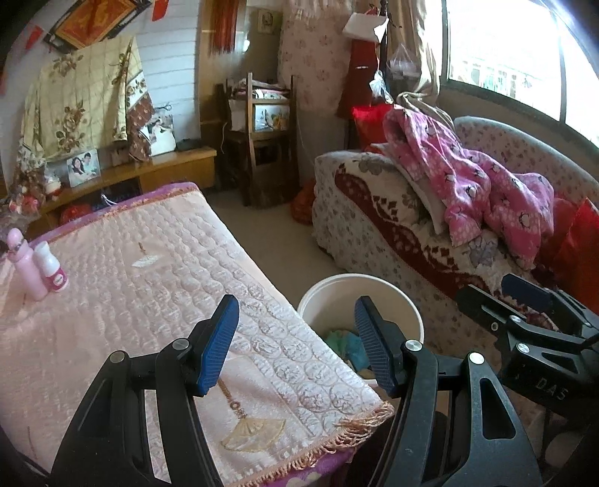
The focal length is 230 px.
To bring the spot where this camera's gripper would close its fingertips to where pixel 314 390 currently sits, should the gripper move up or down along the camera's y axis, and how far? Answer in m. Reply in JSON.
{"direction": "down", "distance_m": 0.132}

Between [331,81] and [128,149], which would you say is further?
[331,81]

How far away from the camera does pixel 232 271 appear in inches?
15.55

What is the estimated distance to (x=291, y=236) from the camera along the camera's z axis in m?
1.306

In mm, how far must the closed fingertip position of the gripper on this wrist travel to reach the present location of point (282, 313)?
209

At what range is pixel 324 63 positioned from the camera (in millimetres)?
1270

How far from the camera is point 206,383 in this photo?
2.63 inches

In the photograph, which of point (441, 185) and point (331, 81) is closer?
point (441, 185)

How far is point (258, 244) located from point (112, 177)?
1.025 m

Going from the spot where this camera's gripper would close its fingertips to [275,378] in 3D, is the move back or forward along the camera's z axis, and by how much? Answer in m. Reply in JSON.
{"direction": "forward", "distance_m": 0.112}

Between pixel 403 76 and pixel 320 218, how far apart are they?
1.124m

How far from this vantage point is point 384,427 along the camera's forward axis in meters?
0.181

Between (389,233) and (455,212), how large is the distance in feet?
0.769

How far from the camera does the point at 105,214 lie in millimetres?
551

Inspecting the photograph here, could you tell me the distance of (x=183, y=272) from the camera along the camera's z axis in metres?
0.381

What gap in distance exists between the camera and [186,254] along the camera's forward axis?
16.75 inches

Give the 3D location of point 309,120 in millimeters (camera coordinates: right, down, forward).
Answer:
(94, -906, 1506)

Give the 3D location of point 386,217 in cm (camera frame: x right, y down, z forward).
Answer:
(29.6, -9.1, 71.9)

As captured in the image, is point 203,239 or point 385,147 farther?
point 385,147

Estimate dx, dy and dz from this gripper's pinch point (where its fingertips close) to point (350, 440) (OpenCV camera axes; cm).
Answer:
(5.8, 17.4, 4.5)

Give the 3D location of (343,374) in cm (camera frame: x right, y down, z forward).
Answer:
(5.8, 16.0, 24.9)

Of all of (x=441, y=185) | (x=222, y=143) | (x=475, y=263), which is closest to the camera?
(x=475, y=263)

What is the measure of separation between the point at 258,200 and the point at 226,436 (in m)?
1.445

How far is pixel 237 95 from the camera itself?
1230 millimetres

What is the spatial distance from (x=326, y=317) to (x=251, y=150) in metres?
1.144

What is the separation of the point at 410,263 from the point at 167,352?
704 mm

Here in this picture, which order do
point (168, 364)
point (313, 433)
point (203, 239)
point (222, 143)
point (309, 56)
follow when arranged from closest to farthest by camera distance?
point (168, 364), point (313, 433), point (203, 239), point (309, 56), point (222, 143)
